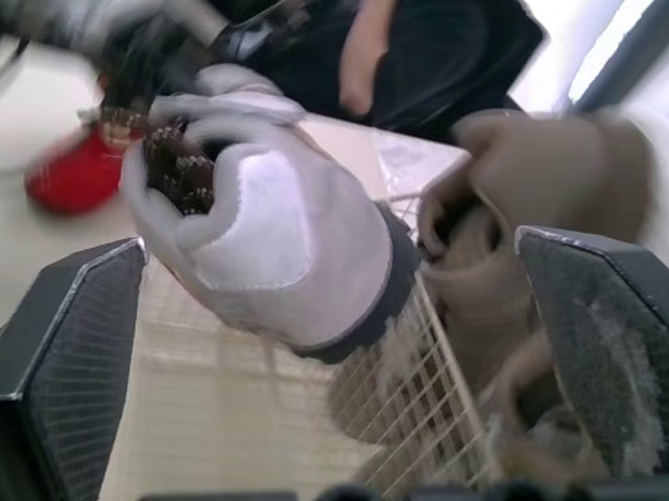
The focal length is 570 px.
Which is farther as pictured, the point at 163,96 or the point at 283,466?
the point at 283,466

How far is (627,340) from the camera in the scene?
0.07m

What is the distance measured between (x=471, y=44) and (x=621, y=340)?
1.02 m

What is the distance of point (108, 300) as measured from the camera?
8.3 centimetres

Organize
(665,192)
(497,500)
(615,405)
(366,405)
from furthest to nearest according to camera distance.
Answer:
(366,405), (665,192), (615,405), (497,500)

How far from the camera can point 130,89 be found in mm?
273

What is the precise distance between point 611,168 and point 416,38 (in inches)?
32.94

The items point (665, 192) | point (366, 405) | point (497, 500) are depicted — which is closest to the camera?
point (497, 500)

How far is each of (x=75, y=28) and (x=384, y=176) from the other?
1.644 feet

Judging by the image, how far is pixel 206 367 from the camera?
42.9 centimetres

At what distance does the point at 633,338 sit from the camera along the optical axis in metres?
0.07

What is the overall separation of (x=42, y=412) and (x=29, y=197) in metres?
0.47

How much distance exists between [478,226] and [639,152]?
0.07m

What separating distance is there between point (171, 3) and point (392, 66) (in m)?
0.78

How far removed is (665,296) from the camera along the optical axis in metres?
0.07

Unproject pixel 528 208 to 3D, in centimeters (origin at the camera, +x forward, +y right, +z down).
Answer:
(21.9, 7.3, -1.6)

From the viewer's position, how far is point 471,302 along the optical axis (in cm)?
25.0

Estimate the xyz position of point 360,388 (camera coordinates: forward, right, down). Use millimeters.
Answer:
(366, 16, 86)

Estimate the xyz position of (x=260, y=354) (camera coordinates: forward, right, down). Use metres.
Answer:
(0.450, -0.059, 0.082)

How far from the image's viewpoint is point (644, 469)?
0.07 meters

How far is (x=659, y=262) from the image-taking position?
0.08m

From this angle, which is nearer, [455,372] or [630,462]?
[630,462]

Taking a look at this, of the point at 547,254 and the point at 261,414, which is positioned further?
the point at 261,414
